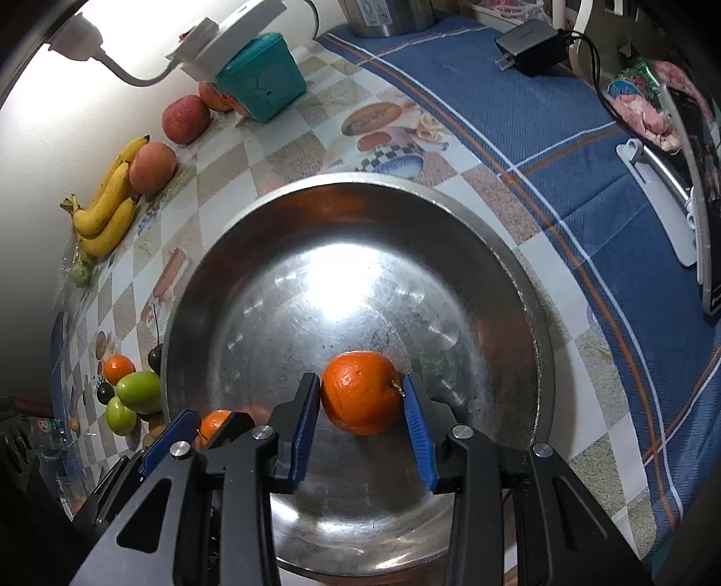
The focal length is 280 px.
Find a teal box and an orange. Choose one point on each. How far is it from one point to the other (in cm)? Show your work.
Teal box: at (259, 94), depth ≈ 20.0 cm
Orange: at (359, 397), depth ≈ 10.4 cm
Gap in the image plane ≈ 26.8 cm
Depth gap = 20.0 - 10.4 = 9.6 cm
Straight-line distance = √(gap in the image plane² + depth gap²) = √(26.8² + 9.6²) = 28.5 cm
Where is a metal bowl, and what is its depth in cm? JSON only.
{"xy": [336, 263], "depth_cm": 16.9}
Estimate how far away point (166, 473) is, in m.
0.053
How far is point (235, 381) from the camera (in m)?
0.176
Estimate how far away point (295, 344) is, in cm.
16.8
